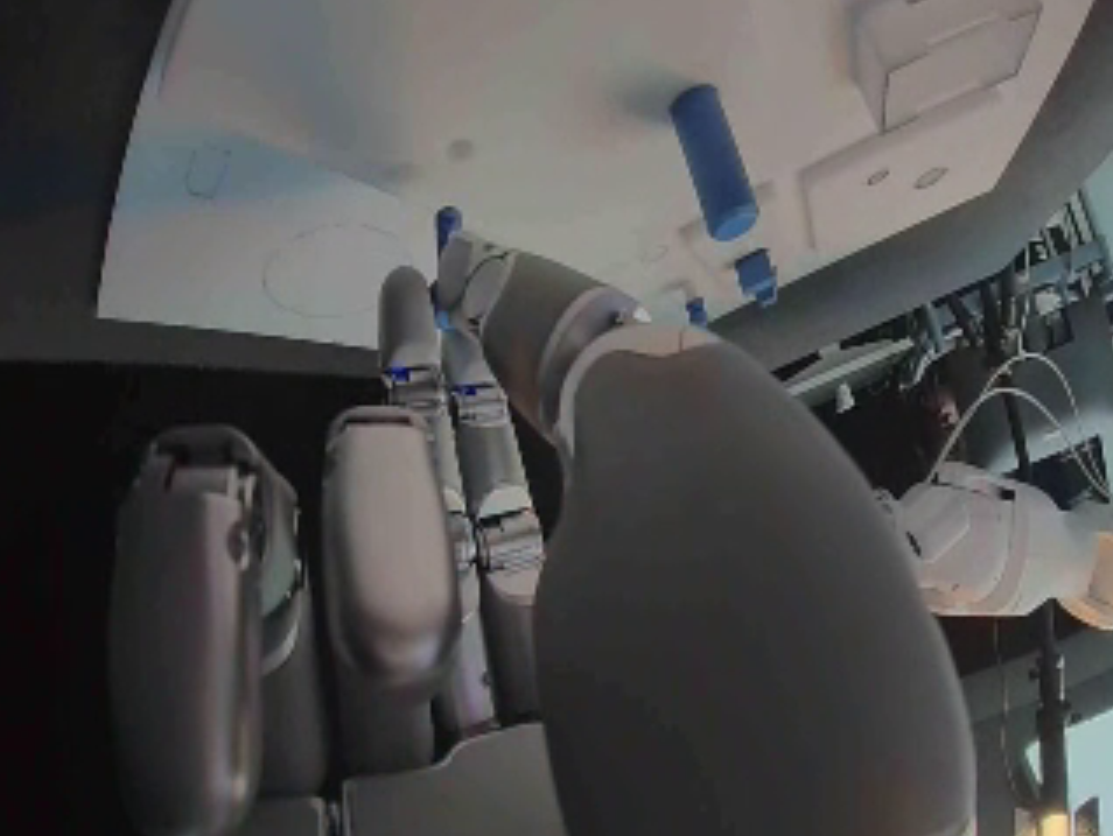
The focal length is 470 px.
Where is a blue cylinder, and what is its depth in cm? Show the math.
Position in the image: (708, 145)
Endpoints: (690, 91), (738, 234)
Apparent size = sqrt((738 - 690)^2 + (234 - 91)^2) = 151 px
Actual size: about 4.1 cm
Depth = focal length * actual size / apparent size = 470 * 4.1 / 151 = 12.8 cm
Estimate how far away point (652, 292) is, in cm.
28.9
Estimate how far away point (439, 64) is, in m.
0.107
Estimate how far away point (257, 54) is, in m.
0.081
